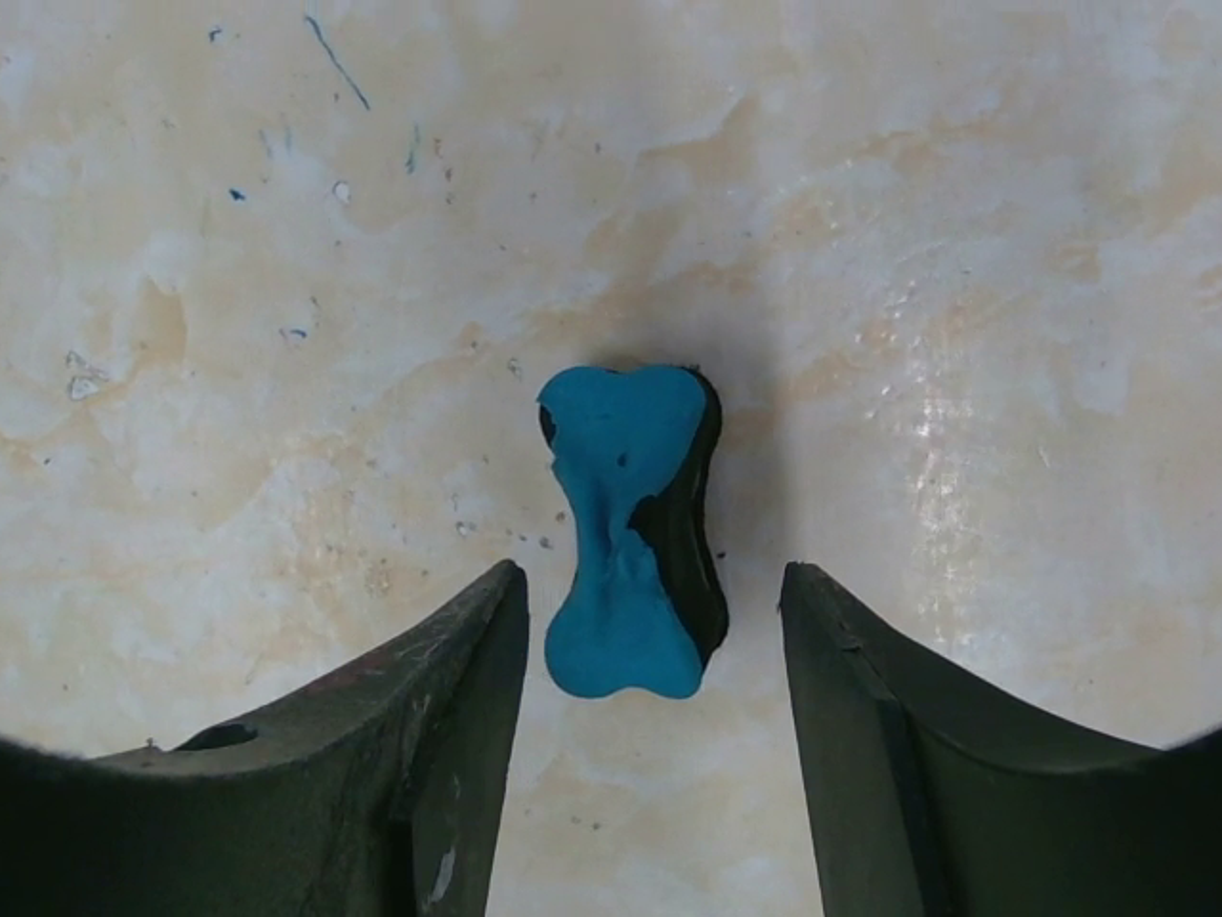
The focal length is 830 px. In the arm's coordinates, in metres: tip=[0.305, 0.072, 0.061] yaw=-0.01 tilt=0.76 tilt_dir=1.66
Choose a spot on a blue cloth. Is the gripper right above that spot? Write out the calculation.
Blue cloth: pixel (629, 415)
Going straight down, the gripper lands at: (675, 545)
Offset right in the image ≈ -0.009 m
Offset up in the image ≈ 0.027 m
Image right, in the arm's axes = (cos(yaw), sin(yaw)) = (cos(-0.01), sin(-0.01)) = (1.000, -0.010)
Image up, in the arm's axes = (-sin(yaw), cos(yaw)) = (0.010, 1.000)
Move = offset right × image right + offset up × image up = -0.009 × (1.000, -0.010) + 0.027 × (0.010, 1.000) = (-0.009, 0.027) m
Target = tip + move = (0.305, 0.072) + (-0.009, 0.027) = (0.296, 0.099) m
Distance to move = √((-0.009)² + 0.027²) = 0.028 m
Lined up (within 0.02 m)? 0.028 ≥ 0.02, so no
